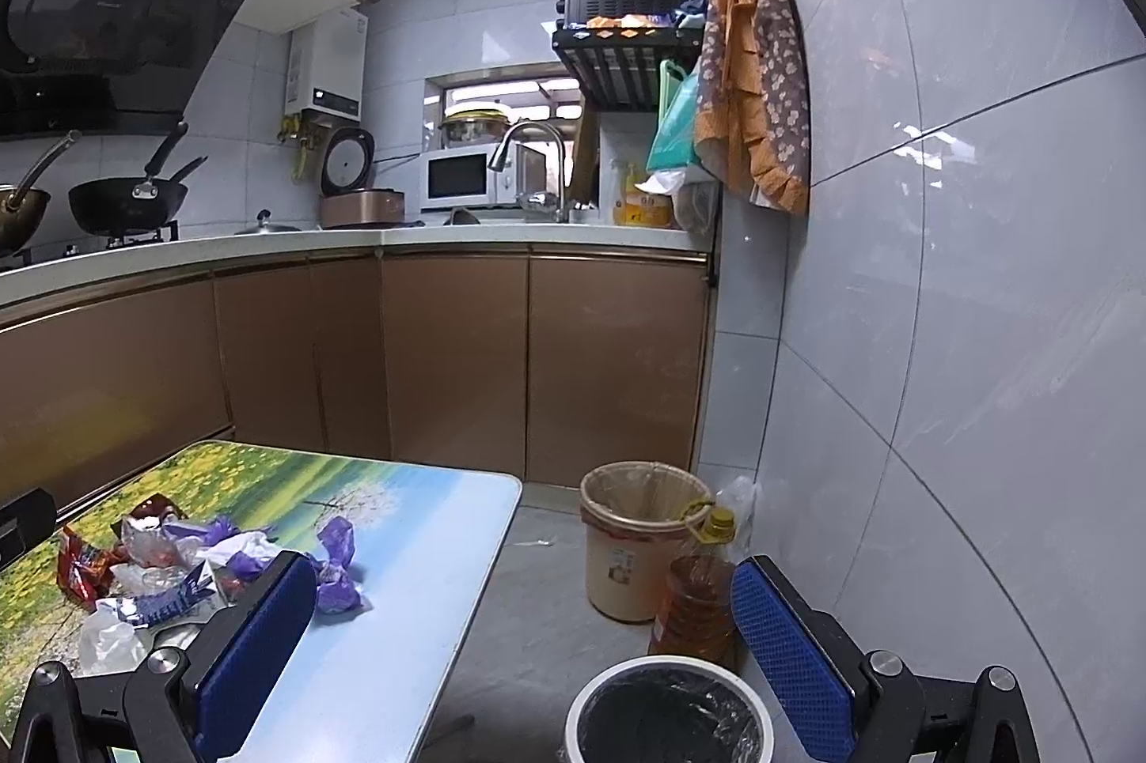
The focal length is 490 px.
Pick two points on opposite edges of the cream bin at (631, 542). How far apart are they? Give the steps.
Real span ≈ 35.2 cm
Opposite edges: (589, 601), (664, 463)
Span in the image = sqrt((664 - 589)^2 + (601 - 463)^2) = 157 px
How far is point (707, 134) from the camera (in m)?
0.737
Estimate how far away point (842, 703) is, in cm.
5.7
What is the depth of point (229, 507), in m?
0.536
